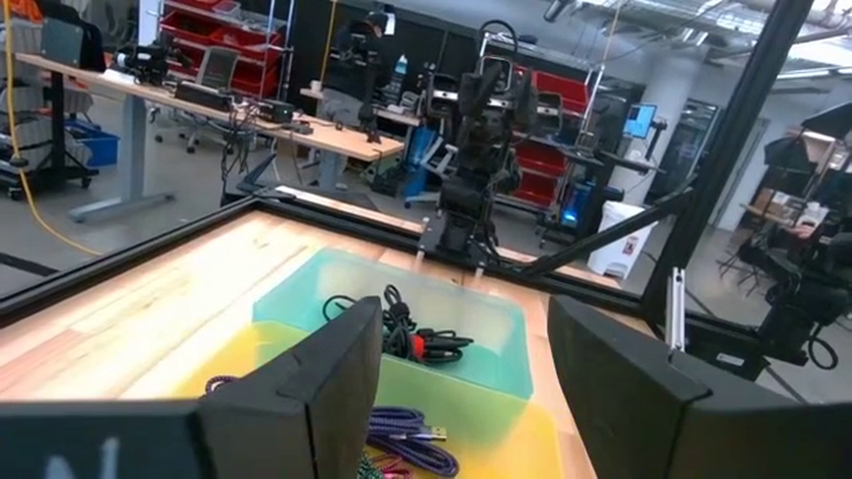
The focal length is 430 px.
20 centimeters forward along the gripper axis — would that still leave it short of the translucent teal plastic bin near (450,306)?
yes

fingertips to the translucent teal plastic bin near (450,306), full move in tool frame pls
1.5 centimeters right, 20.1 centimeters down and 38.0 centimeters forward

